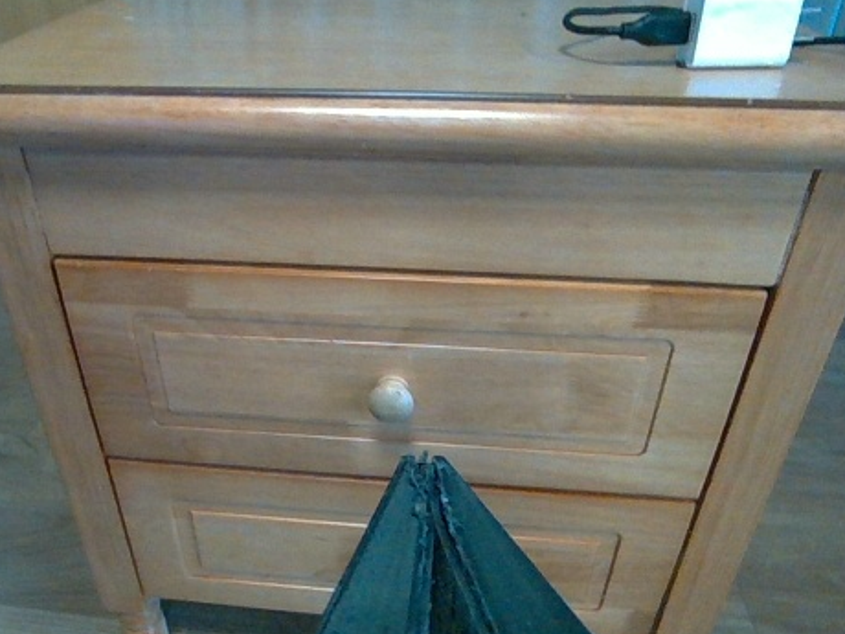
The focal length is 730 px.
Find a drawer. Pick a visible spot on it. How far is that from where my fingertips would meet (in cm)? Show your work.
Where the fingertips would meet: pixel (403, 474), depth: about 10.0 cm
Drawer: pixel (542, 383), depth: about 39.3 cm
Forward = object depth - fingertip depth = 39.3 - 10.0 = 29.3 cm
Right of the fingertips: about 9.8 cm
Down from the fingertips: about 1.7 cm
Total distance = sqrt(forward^2 + right^2 + down^2) = sqrt(29.3^2 + 9.8^2 + 1.7^2) = 30.9 cm
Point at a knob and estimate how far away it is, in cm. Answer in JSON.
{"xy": [392, 401], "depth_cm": 39.1}
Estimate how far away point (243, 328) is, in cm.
39.8
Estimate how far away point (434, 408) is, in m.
0.412
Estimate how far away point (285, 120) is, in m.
0.318
